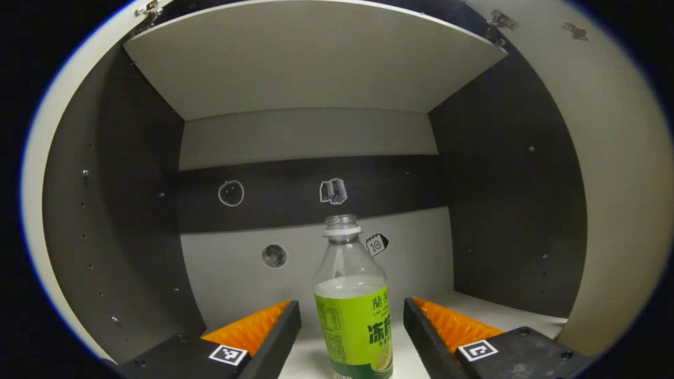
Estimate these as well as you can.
How far does the point at (397, 166) sit from the cabinet at (315, 58)?
[A] 0.593 m [B] 0.391 m [C] 0.258 m [D] 0.170 m
C
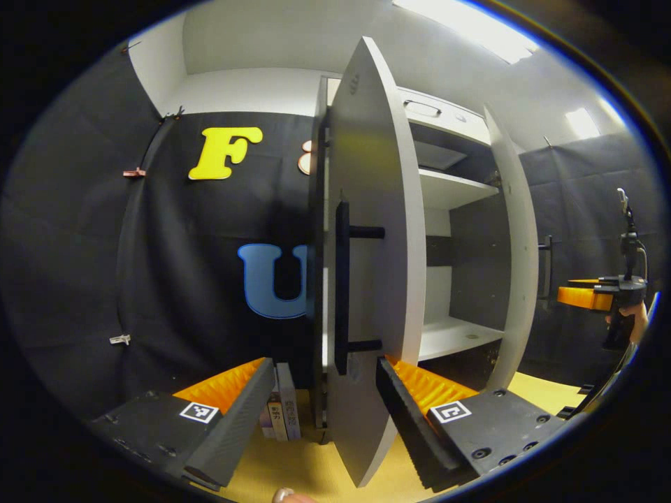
How far does the cabinet at (439, 119) sit from the point at (219, 259)?
[A] 0.433 m [B] 0.868 m
B
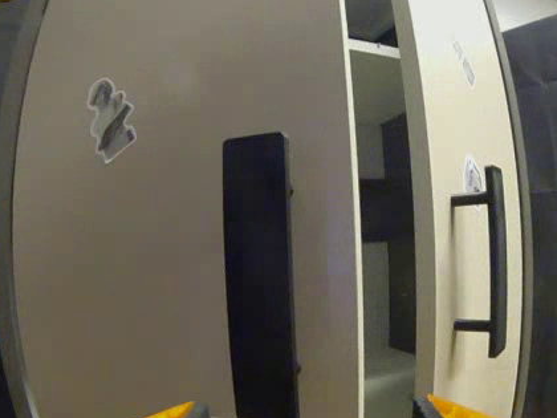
How far does the point at (379, 209) sit from the point at (375, 285)?
[A] 0.278 m [B] 0.082 m [C] 0.151 m
C
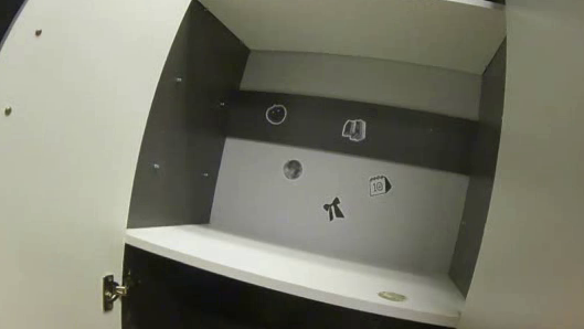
How far does the point at (62, 277) sit from the cabinet at (347, 130)?
[A] 0.566 m [B] 0.259 m
A
